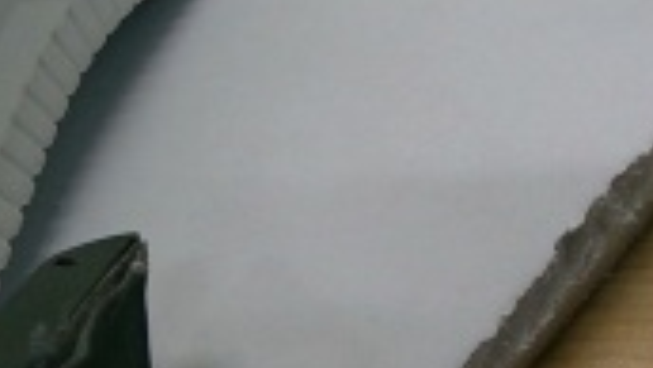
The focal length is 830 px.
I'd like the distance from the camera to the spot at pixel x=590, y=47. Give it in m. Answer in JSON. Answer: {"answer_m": 0.126}
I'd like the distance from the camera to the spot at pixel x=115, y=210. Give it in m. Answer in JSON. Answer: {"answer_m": 0.140}
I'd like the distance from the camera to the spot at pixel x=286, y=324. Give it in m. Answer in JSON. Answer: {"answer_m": 0.111}
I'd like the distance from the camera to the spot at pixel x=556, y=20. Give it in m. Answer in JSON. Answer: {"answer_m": 0.133}
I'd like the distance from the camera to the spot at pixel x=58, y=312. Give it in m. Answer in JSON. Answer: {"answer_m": 0.078}
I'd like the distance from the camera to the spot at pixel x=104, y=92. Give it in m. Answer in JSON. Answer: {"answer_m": 0.164}
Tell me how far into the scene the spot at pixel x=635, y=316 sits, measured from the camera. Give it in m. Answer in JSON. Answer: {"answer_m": 0.115}
